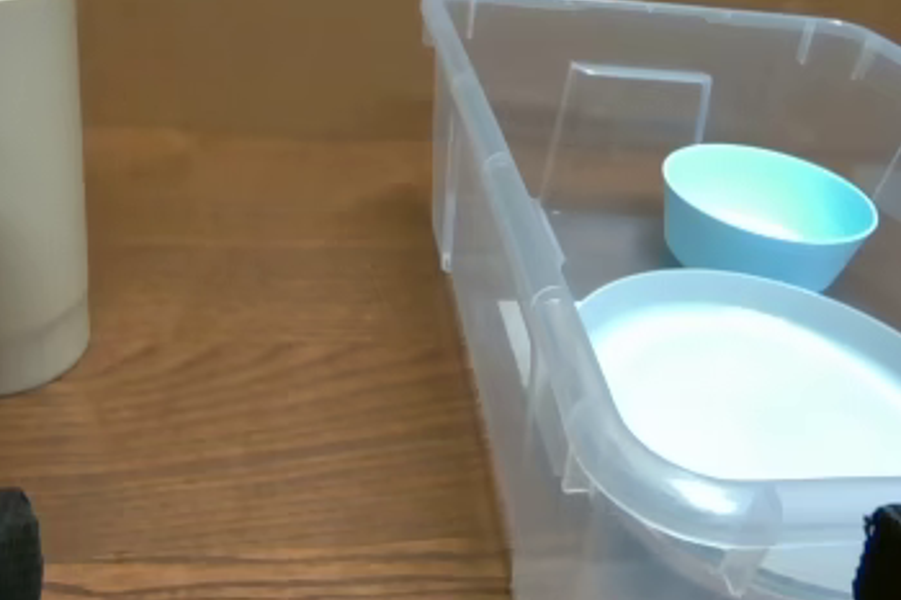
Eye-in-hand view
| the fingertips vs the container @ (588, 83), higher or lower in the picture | lower |
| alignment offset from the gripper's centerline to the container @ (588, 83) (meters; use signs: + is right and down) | [0.079, 0.066] |
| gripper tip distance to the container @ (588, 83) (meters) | 0.434 |
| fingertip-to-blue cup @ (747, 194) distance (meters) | 0.445 |
